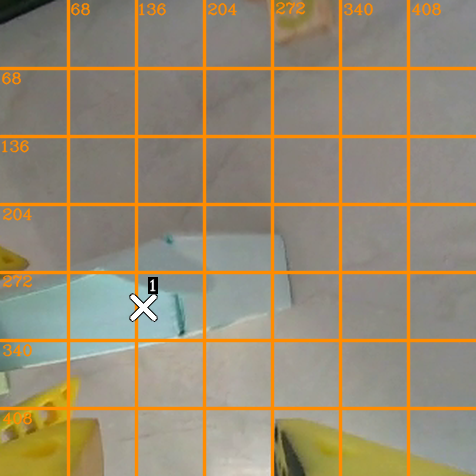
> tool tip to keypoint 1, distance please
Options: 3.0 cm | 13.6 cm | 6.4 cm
13.6 cm
